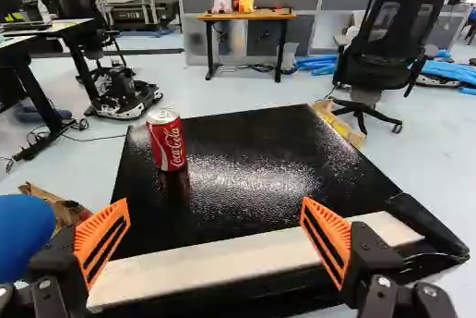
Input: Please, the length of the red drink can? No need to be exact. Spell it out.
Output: four inches
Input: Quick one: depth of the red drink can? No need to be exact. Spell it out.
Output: fourteen inches
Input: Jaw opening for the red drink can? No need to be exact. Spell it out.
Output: two inches
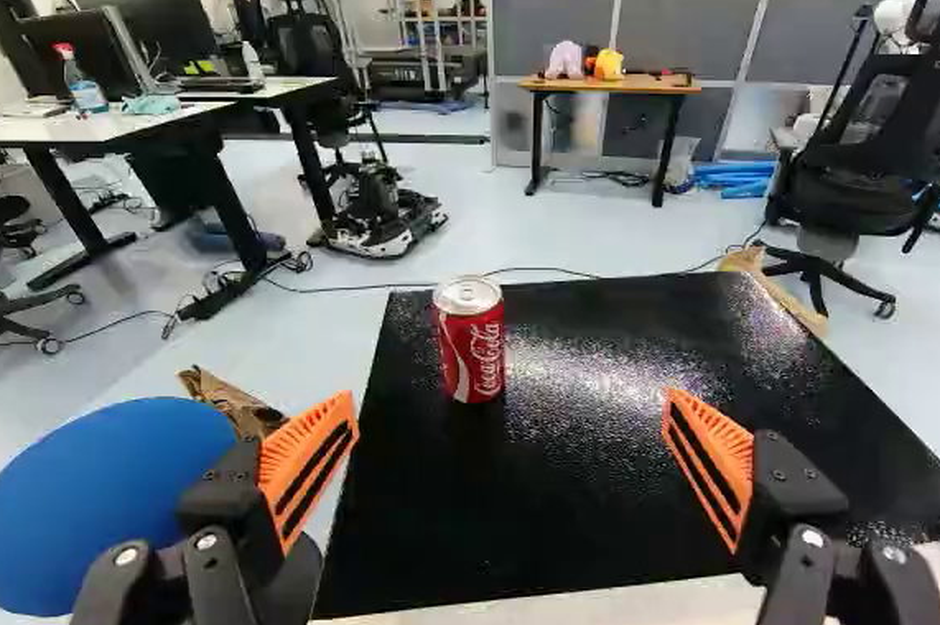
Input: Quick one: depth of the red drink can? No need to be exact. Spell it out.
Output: twelve inches
